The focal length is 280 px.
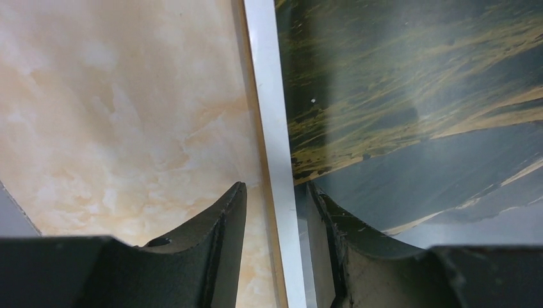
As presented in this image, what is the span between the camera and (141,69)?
130mm

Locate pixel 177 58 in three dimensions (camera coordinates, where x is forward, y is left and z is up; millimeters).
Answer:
(128, 46, 44)

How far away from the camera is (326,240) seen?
0.284 ft

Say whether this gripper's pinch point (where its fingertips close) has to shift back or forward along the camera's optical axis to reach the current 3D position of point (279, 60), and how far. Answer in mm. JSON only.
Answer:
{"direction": "back", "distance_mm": 22}

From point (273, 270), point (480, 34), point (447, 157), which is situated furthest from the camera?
point (273, 270)

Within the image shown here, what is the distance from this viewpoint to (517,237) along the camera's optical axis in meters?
0.164

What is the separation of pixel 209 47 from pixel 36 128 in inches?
4.02

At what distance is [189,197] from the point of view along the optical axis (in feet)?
0.518

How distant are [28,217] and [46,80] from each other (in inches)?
3.49

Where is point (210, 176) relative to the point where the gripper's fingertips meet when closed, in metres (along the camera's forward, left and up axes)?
(0.003, 0.036, 0.007)

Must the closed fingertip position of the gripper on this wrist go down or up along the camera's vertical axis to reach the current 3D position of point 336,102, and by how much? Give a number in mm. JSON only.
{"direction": "up", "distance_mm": 44}

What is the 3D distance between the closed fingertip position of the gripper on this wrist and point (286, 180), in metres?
0.008

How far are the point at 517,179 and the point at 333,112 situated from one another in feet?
0.359

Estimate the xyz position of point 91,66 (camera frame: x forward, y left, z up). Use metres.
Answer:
(0.130, 0.087, 0.042)

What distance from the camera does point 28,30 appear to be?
12.4 cm

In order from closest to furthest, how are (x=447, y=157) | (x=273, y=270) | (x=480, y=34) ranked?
(x=480, y=34) < (x=447, y=157) < (x=273, y=270)

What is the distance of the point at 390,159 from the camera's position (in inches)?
5.74

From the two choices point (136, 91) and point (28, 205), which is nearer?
point (136, 91)

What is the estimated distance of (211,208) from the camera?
4.10 inches

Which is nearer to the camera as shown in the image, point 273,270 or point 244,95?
point 244,95

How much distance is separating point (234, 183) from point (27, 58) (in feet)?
0.372

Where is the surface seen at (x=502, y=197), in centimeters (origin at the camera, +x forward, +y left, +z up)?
(15.4, -12.7, -2.5)

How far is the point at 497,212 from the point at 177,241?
176 mm

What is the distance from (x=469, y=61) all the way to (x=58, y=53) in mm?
191

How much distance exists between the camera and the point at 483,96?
13.2 cm

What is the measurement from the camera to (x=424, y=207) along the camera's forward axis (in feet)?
0.515
